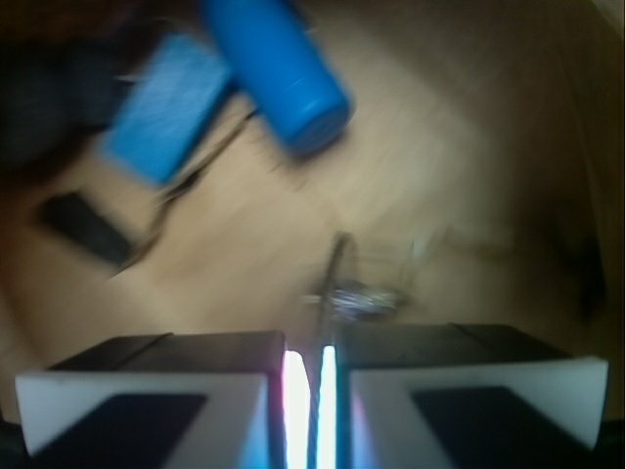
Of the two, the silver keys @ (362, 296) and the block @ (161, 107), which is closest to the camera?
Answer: The block
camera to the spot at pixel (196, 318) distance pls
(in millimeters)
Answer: 164 millimeters
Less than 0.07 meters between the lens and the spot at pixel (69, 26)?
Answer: Nope
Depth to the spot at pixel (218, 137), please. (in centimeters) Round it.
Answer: 15 centimeters
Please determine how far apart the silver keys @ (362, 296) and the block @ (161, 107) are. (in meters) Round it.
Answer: 0.12 meters
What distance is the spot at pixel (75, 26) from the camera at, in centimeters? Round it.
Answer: 12 centimeters
